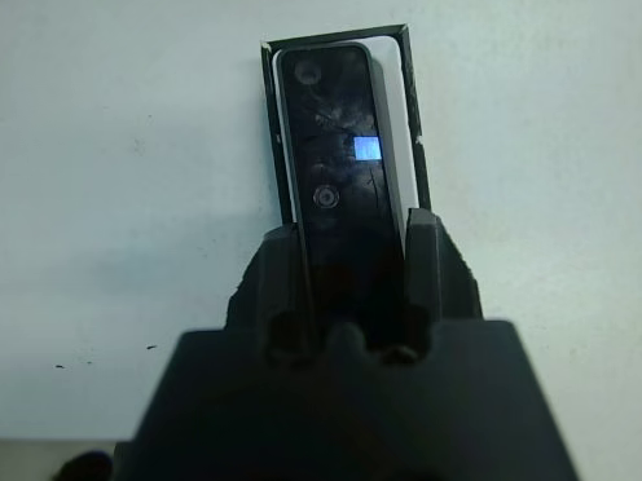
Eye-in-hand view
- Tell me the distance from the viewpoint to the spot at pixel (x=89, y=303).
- approximately 156 millimeters
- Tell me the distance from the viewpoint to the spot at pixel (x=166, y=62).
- approximately 153 millimeters
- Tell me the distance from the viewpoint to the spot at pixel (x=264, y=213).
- approximately 150 millimeters
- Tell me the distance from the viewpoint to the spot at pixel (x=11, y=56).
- approximately 159 millimeters
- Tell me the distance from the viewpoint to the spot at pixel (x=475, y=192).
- approximately 142 millimeters
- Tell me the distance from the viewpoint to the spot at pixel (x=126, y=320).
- approximately 155 millimeters
